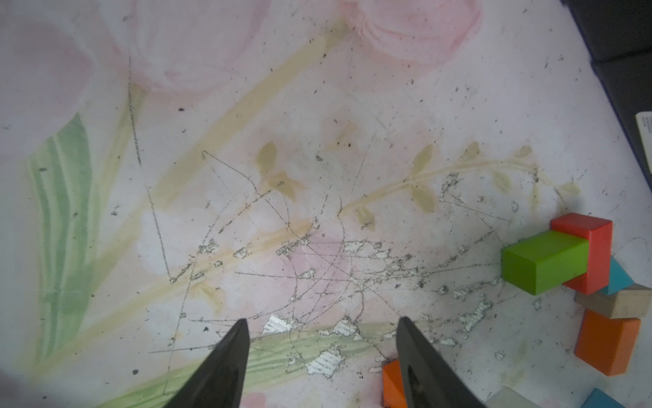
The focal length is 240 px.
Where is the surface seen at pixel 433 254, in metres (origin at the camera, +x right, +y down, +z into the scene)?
(0.088, 0.038, 0.198)

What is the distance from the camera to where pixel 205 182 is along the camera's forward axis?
5.56 inches

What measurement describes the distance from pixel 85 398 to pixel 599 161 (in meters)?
0.448

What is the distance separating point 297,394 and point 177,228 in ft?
0.485

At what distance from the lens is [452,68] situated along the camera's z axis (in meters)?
0.172

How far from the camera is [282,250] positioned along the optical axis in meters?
0.162

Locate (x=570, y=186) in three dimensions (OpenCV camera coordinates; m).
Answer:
(0.233, -0.016, 0.228)

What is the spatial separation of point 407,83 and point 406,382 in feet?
0.527

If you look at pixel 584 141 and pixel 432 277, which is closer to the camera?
pixel 432 277

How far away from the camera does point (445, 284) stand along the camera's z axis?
207 millimetres

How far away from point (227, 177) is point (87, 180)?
0.070 meters

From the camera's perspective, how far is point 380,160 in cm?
17.0

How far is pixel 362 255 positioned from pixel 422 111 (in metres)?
0.108

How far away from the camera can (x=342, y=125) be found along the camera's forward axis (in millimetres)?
157

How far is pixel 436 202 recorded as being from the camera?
0.190 metres

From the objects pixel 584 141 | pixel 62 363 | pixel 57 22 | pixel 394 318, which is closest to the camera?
pixel 57 22

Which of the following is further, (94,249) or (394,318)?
(394,318)

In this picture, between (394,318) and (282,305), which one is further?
(394,318)

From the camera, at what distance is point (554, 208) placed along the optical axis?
0.228m

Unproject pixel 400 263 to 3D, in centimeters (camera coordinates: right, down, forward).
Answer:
(5.9, 4.4, 19.1)

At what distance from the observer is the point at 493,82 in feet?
0.601

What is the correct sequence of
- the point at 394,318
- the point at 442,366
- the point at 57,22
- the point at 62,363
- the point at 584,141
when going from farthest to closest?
the point at 584,141 → the point at 394,318 → the point at 62,363 → the point at 57,22 → the point at 442,366

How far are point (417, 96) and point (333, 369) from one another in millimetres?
204
